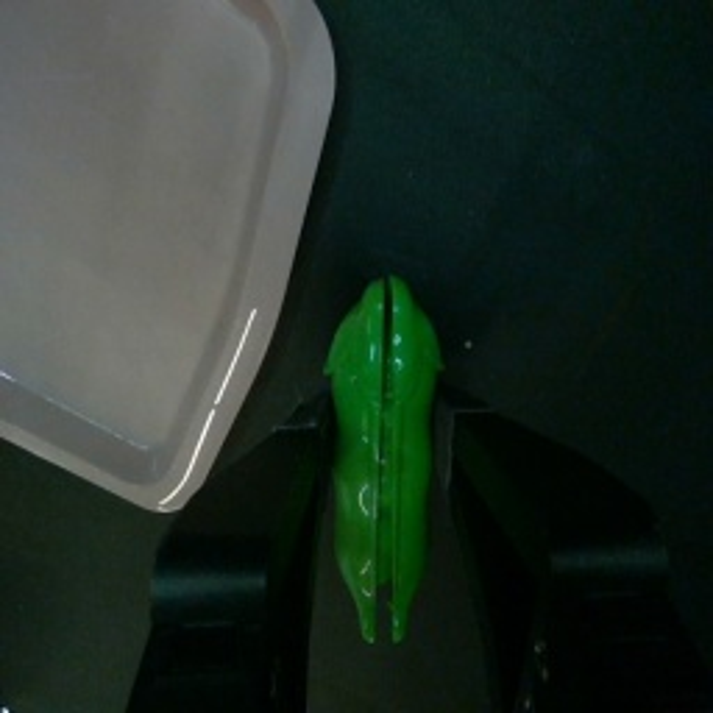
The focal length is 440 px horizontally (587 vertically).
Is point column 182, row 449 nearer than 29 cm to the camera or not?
yes
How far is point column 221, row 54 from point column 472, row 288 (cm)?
My estimate is 7.9 cm.
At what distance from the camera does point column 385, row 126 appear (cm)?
Maybe 11.0 cm.
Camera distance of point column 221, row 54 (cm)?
I'd say 10.5 cm.
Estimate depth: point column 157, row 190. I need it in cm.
Its depth is about 11.5 cm.
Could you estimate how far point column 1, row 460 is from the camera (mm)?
Point column 1, row 460 sits about 148 mm away.
